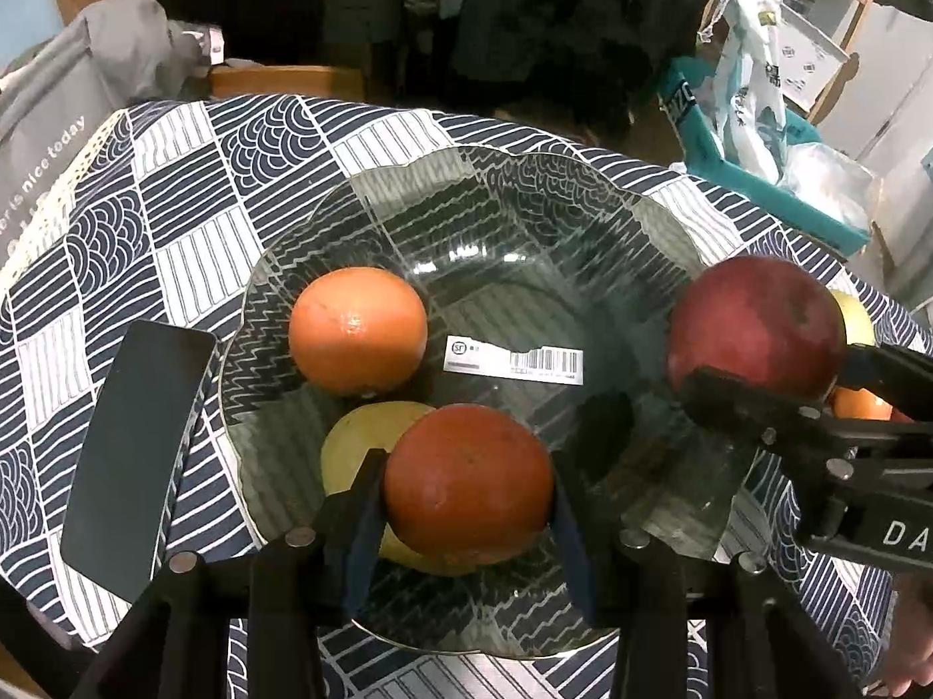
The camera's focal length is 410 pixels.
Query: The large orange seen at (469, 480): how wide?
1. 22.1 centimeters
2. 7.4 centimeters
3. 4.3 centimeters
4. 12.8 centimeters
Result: 3
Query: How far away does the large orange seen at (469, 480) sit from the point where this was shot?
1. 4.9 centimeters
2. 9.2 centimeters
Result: 2
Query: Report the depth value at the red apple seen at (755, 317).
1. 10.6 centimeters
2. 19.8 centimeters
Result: 1
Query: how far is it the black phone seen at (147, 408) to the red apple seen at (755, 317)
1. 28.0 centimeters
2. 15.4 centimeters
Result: 1
